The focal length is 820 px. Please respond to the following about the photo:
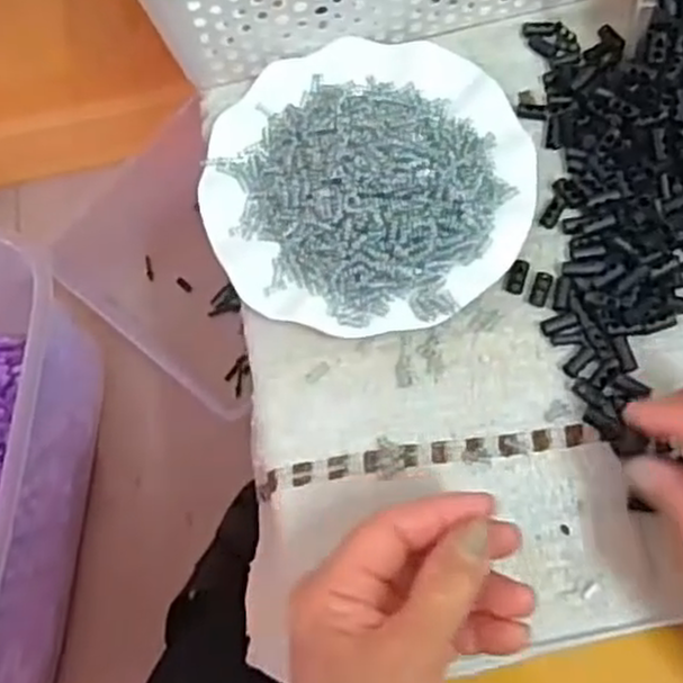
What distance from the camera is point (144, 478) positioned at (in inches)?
36.75

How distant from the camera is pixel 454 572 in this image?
1.111ft

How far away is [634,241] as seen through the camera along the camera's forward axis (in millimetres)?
433

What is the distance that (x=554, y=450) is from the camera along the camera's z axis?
0.420m

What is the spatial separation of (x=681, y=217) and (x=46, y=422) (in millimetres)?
665

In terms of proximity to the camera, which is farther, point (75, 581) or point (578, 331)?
point (75, 581)

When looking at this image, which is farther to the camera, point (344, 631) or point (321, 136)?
point (321, 136)

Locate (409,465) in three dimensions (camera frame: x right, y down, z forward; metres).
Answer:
(0.035, 0.060, 0.423)

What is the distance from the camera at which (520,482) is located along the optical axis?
41.8 cm

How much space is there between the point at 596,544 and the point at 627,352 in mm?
96

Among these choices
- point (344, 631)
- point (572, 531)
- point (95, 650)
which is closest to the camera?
point (344, 631)

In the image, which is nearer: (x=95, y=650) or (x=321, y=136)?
(x=321, y=136)

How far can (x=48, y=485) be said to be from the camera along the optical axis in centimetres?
86.3

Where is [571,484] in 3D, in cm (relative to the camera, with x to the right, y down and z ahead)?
(11.4, 6.9, 41.4)

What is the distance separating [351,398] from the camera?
1.429 feet

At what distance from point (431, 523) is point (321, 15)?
0.965ft

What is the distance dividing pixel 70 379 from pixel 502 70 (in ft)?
1.952

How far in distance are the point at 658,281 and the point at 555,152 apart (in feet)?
0.316

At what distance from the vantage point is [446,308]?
1.394ft

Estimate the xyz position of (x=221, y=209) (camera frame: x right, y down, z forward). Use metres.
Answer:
(-0.067, -0.075, 0.456)

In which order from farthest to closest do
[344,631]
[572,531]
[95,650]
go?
[95,650], [572,531], [344,631]

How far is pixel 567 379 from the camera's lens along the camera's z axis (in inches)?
16.85

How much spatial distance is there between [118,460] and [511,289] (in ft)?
2.027
